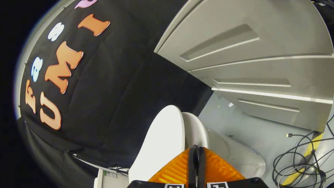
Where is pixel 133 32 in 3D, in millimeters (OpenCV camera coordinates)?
(-317, -587, 926)

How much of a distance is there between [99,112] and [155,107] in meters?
0.532

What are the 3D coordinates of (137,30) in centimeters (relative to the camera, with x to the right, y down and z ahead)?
(-28.8, -61.4, 93.0)

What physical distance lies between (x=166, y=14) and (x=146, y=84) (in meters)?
0.753

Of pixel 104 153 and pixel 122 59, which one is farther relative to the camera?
pixel 104 153

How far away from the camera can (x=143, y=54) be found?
0.999 m

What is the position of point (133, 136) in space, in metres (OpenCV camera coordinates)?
(-0.353, 0.478, 1.167)

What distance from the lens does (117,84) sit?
996mm

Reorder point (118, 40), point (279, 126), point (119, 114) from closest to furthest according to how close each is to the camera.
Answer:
point (279, 126) → point (118, 40) → point (119, 114)

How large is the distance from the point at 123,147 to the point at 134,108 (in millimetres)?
523

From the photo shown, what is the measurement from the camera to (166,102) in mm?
1165

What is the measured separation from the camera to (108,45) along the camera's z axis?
89.9 cm

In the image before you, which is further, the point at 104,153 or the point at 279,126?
the point at 104,153

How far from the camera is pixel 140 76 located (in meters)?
1.038

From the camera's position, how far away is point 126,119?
109.5 cm

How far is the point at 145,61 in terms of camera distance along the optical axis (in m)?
1.018

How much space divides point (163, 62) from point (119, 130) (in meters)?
0.822

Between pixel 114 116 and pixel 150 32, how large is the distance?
0.876 meters

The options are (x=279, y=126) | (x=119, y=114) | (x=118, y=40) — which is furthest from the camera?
(x=119, y=114)

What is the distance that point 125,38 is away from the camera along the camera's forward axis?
0.923 meters

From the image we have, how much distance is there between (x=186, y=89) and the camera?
3.895 ft

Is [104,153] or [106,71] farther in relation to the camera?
[104,153]

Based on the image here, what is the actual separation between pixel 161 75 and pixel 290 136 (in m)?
1.038
